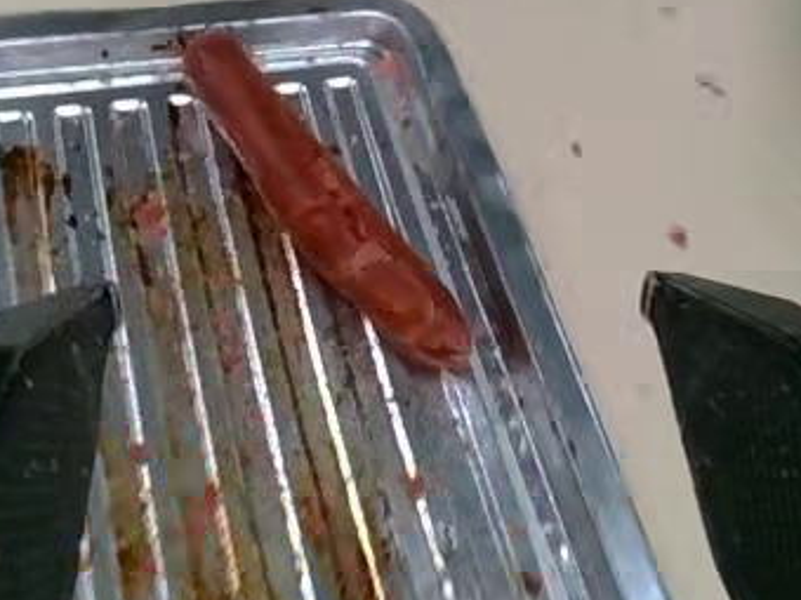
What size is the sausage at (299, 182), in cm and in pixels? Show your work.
Real size ~ 9.5 cm
Edges: (185, 47), (459, 371)
Size in pixels = sqrt((459 - 185)**2 + (371 - 47)**2) = 424 px
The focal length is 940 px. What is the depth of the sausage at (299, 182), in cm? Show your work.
Distance = focal length * real size / size in pixels = 940 * 9.5 / 424 = 21.1 cm
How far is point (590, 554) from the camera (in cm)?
17.2
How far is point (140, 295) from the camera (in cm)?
18.7
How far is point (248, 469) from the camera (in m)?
0.173
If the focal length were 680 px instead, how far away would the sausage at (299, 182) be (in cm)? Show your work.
Distance = focal length * real size / size in pixels = 680 * 9.5 / 424 = 15.2 cm
